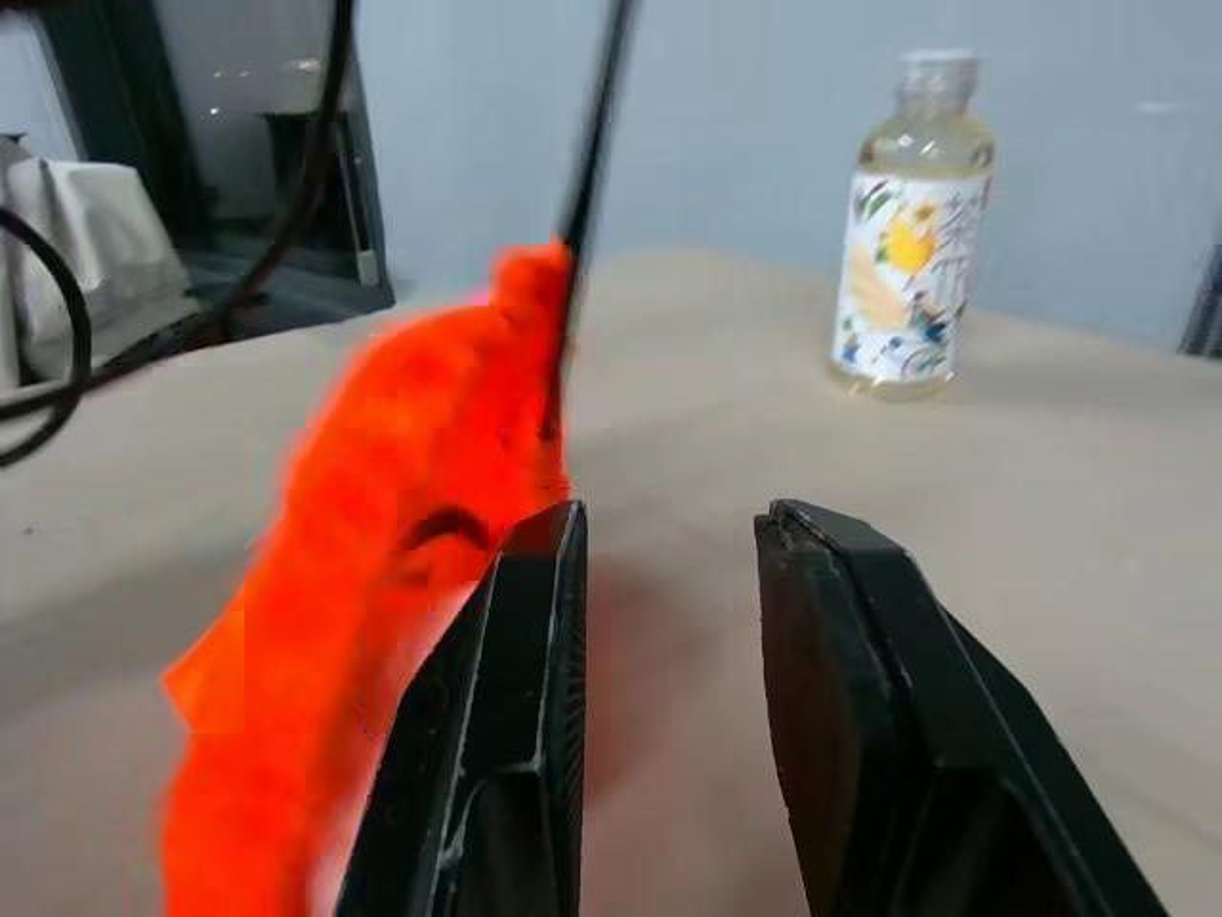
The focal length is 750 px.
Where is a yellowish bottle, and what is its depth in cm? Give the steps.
Pixel: (913, 228)
Endpoints: (879, 392), (947, 49)
Size in pixels = sqrt((947 - 879)^2 + (392 - 49)^2) = 350 px
Actual size ≈ 17.3 cm
Depth = focal length * actual size / size in pixels = 750 * 17.3 / 350 = 37.1 cm
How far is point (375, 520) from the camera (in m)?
0.121
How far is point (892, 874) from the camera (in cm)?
6.2
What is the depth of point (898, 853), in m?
0.061
